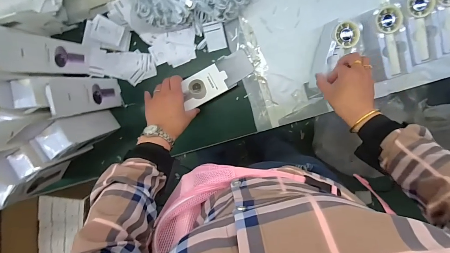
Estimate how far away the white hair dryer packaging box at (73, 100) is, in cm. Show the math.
Opposite edges: (11, 96), (122, 98)
Actual size: about 23.6 cm
Apparent size = sqrt((122 - 11)^2 + (98 - 96)^2) = 111 px
Focal length: about 250 px
Depth = focal length * actual size / apparent size = 250 * 23.6 / 111 = 53.2 cm
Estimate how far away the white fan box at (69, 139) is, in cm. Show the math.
Opposite edges: (35, 153), (111, 113)
Actual size: about 19.2 cm
Apparent size = sqrt((111 - 35)^2 + (153 - 113)^2) = 86 px
Depth = focal length * actual size / apparent size = 250 * 19.2 / 86 = 55.8 cm
